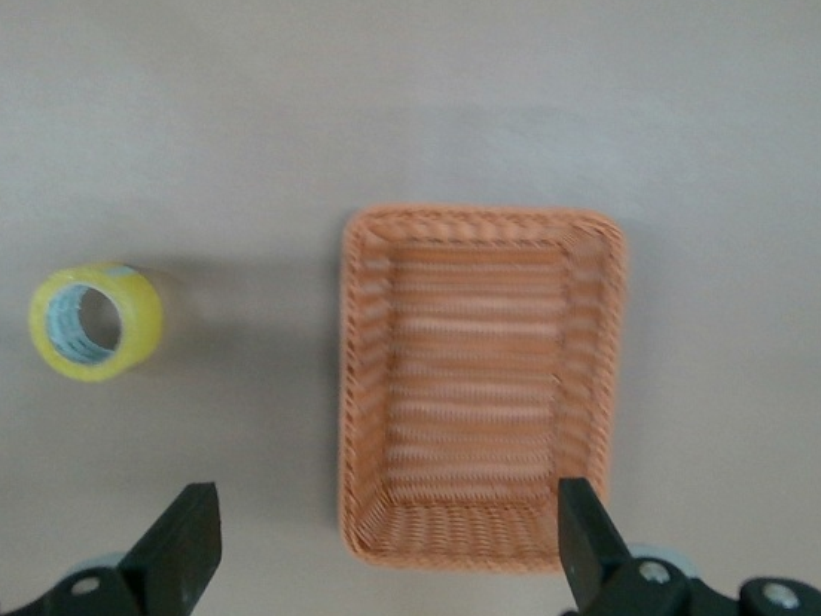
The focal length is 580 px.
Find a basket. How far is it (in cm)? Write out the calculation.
Position in the image: (479, 384)
Endpoints: (476, 569), (485, 208)
Span in pixels = sqrt((485 - 476)**2 + (569 - 208)**2) = 361 px
Actual span ~ 34.1 cm
Distance from the camera = focal length * actual span / span in pixels = 580 * 34.1 / 361 = 54.8 cm
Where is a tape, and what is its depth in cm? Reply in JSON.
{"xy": [94, 320], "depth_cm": 59.1}
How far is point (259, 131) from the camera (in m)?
0.556
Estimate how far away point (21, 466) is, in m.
0.615
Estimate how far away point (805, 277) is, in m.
0.549
